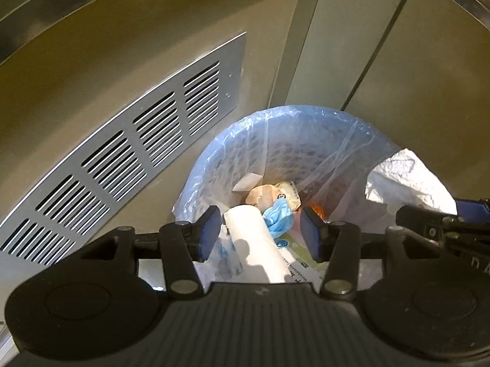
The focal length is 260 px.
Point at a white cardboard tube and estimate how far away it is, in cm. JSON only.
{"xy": [263, 264], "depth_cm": 24.0}
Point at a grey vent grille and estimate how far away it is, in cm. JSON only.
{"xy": [67, 207], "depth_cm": 11.7}
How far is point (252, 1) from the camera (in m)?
0.144
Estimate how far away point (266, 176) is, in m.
0.332
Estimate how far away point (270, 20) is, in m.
0.176
